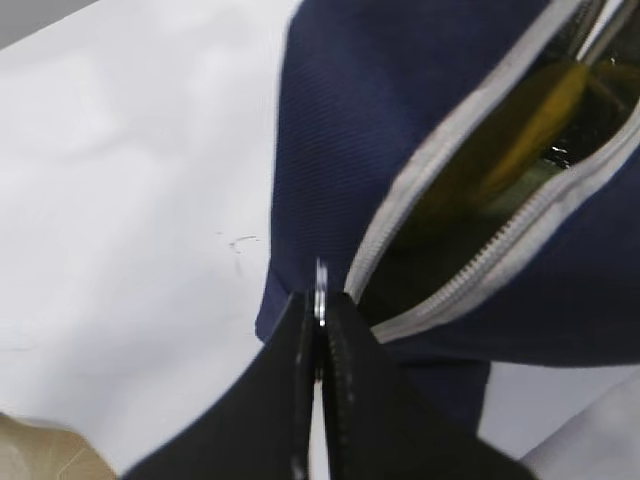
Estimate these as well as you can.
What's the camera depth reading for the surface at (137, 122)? About 18.8 in.
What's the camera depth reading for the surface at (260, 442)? About 2.5 in.
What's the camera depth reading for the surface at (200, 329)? About 12.5 in.
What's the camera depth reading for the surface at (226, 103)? About 19.3 in.
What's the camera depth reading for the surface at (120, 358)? About 12.3 in.
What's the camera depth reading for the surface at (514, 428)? About 10.6 in.
